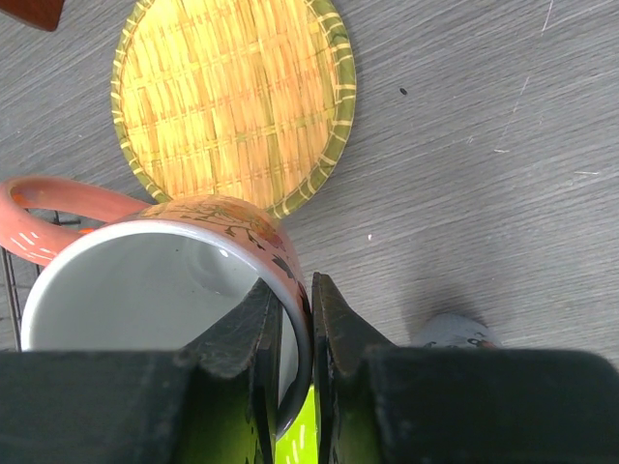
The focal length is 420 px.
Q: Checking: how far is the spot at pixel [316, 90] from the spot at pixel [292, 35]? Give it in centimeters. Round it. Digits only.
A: 4
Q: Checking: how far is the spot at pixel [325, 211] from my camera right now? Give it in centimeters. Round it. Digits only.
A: 29
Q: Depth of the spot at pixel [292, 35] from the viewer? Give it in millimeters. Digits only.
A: 262
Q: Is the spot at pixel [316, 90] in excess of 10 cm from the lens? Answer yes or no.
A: Yes
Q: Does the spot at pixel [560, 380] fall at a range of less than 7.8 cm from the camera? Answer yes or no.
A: Yes
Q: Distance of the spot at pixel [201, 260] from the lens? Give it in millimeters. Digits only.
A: 181
